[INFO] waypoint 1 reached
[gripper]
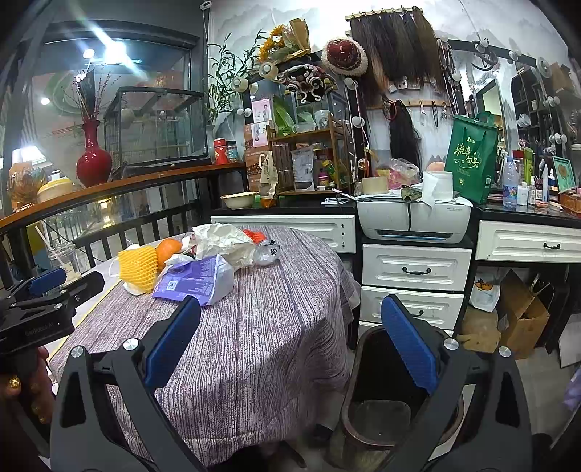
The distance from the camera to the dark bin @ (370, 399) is 49.3 cm.
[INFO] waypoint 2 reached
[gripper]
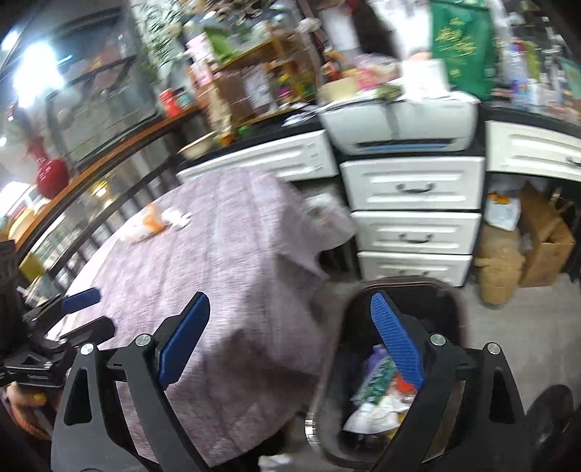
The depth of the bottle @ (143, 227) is 40.5 cm.
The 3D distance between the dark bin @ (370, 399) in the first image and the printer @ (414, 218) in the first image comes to 58.3 cm.
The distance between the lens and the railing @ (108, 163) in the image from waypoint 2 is 71.3 cm.
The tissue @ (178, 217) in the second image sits 41.8 cm from the camera.
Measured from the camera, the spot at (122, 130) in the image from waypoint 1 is 80.6 cm away.
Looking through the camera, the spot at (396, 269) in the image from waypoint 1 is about 76.8 cm away.
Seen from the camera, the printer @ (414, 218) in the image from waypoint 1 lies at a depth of 64.8 cm.
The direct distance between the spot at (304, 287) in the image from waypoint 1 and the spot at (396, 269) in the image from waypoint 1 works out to 55.2 cm.
